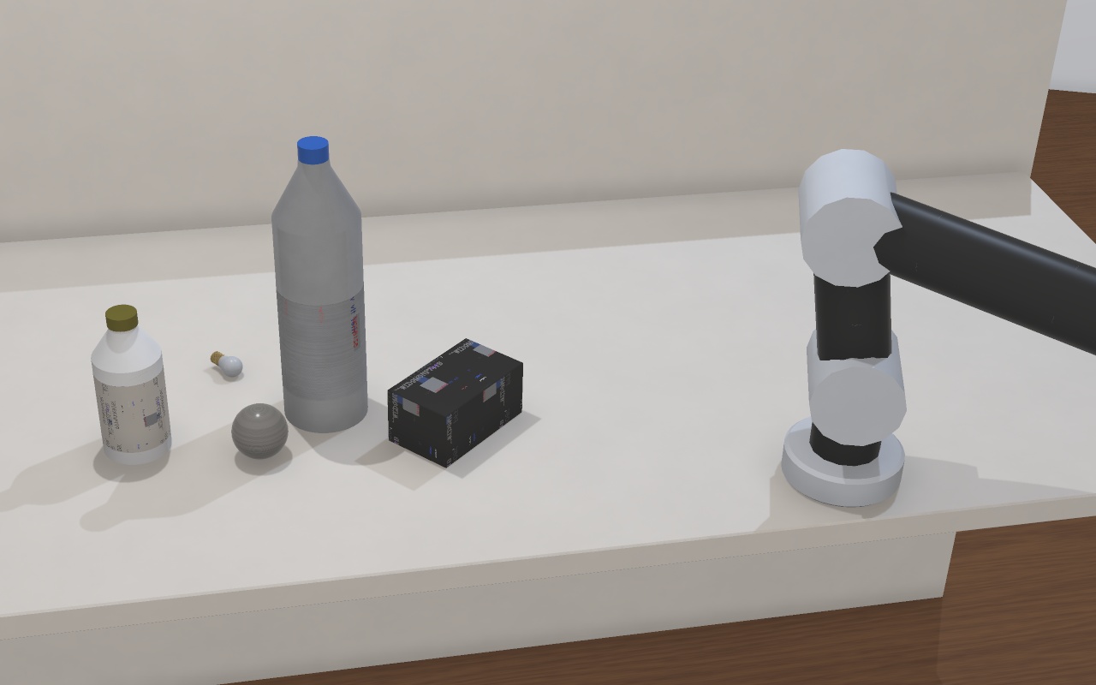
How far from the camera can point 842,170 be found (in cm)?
150.5

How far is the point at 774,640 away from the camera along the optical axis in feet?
8.533

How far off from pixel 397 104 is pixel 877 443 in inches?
30.05

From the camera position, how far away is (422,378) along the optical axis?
1686 millimetres

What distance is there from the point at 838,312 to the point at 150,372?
66.8 cm

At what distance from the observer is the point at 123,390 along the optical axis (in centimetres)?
160.4

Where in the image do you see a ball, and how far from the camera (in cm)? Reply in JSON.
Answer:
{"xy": [259, 431], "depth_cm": 163.2}

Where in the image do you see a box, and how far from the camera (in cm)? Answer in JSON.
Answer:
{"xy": [455, 402], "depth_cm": 165.2}

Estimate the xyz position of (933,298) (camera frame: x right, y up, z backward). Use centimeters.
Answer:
(46.5, 5.3, -198.1)

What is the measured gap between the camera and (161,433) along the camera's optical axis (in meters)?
1.654

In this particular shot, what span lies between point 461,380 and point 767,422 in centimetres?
33.2

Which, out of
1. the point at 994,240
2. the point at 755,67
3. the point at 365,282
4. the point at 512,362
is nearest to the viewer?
the point at 994,240

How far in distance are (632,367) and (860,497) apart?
0.326m

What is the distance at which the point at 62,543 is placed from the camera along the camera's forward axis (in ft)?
5.077

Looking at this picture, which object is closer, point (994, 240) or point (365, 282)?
point (994, 240)

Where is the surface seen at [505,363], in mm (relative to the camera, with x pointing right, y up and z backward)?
(-44, -22, -1714)

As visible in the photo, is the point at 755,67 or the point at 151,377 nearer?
the point at 151,377

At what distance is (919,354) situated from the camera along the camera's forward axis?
1874mm

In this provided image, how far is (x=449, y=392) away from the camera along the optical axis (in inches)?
65.57
